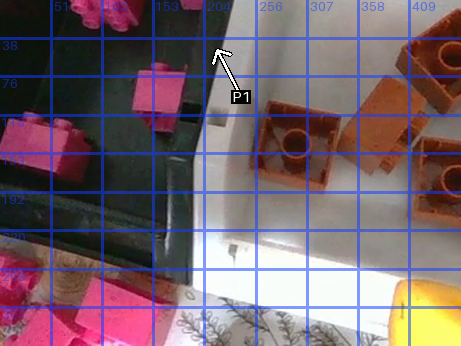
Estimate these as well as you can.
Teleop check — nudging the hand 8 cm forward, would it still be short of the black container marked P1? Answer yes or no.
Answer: Yes.
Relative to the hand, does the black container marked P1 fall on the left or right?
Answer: Right.
